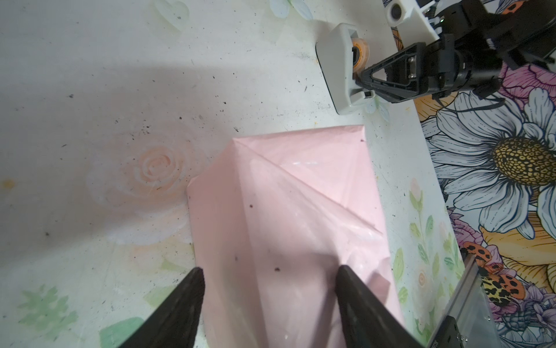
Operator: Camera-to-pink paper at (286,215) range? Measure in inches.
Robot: Somewhere near 3.2 inches.
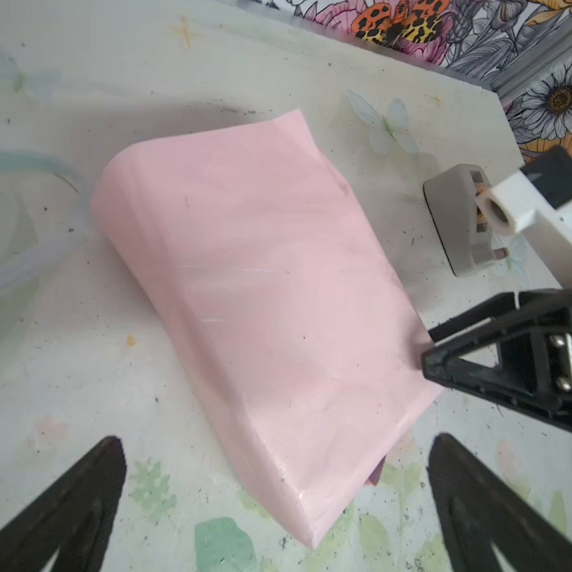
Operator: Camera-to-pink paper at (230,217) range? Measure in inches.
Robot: Somewhere near 7.5 inches.
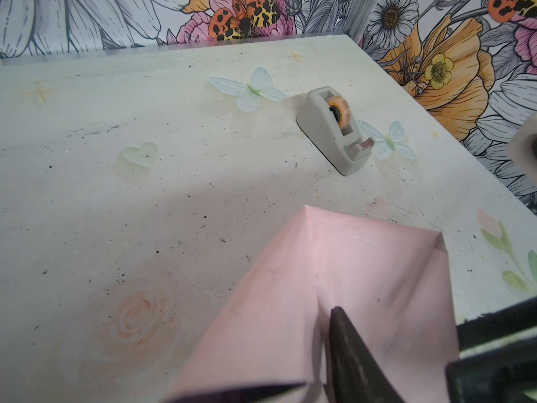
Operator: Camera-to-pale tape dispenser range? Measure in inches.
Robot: Somewhere near 12.1 inches.
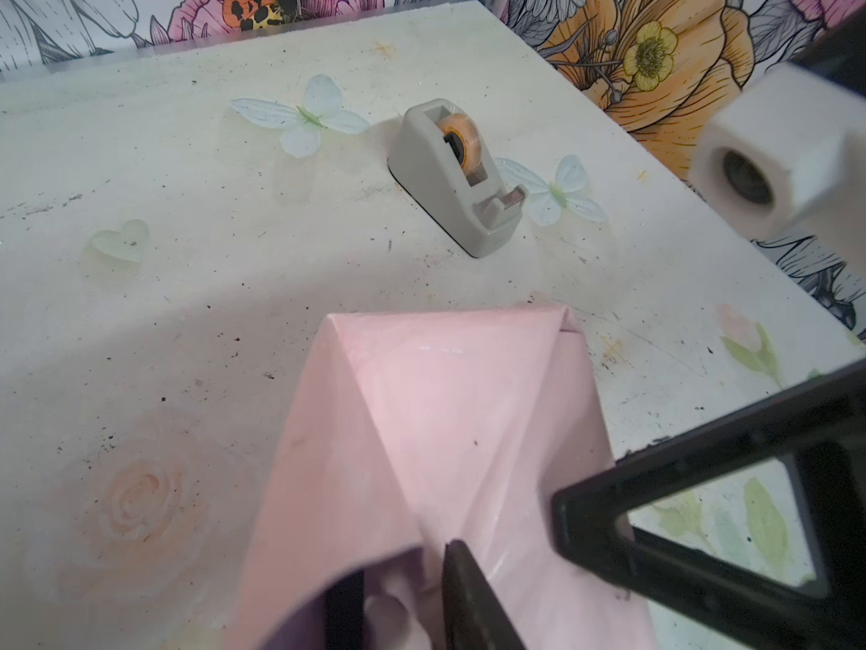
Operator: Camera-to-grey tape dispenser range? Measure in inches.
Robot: Somewhere near 12.0 inches.
